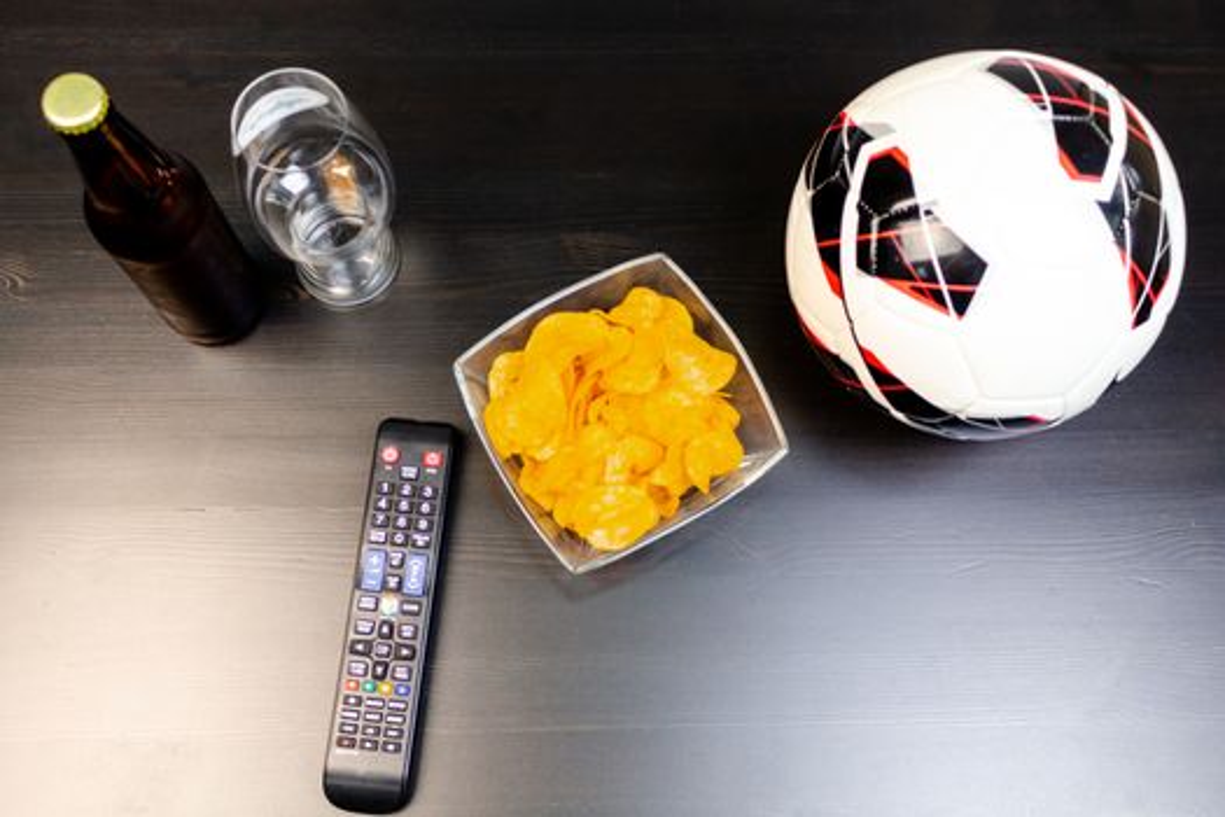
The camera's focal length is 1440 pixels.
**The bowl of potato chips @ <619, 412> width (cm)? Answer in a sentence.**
The width of the bowl of potato chips @ <619, 412> is 17.9 cm.

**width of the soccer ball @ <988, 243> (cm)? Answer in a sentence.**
The soccer ball @ <988, 243> has a width of 21.6 cm.

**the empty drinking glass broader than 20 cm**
No

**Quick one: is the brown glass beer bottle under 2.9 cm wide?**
No

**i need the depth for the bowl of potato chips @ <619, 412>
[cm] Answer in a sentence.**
The depth of the bowl of potato chips @ <619, 412> is 85.2 cm.

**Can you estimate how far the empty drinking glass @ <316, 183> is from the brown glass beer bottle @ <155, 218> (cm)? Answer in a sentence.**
Between the brown glass beer bottle @ <155, 218> and the empty drinking glass @ <316, 183>, the distance is 12.1 cm.

